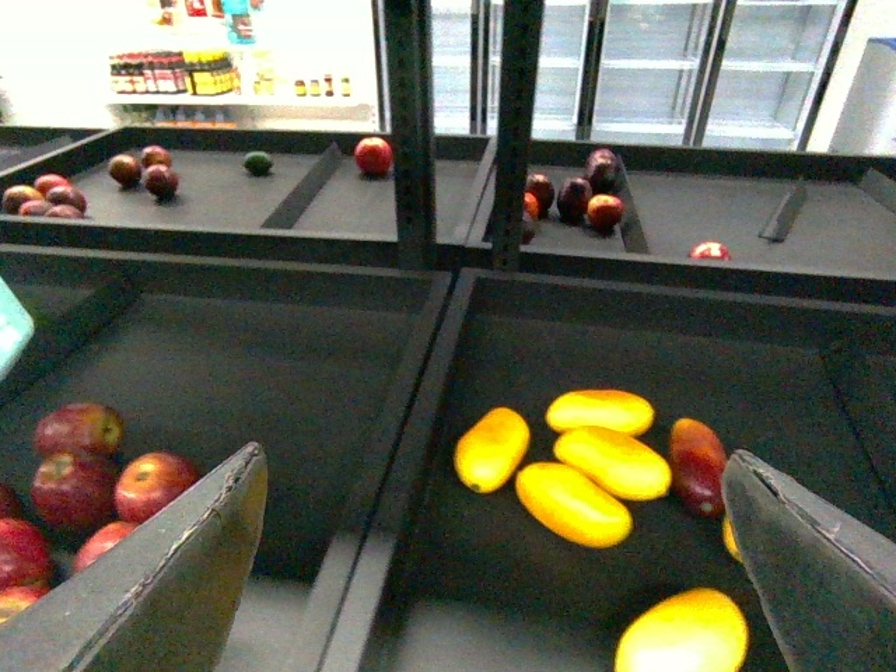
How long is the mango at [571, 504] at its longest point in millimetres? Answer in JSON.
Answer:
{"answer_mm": 109}
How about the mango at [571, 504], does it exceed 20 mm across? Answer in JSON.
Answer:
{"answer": true}
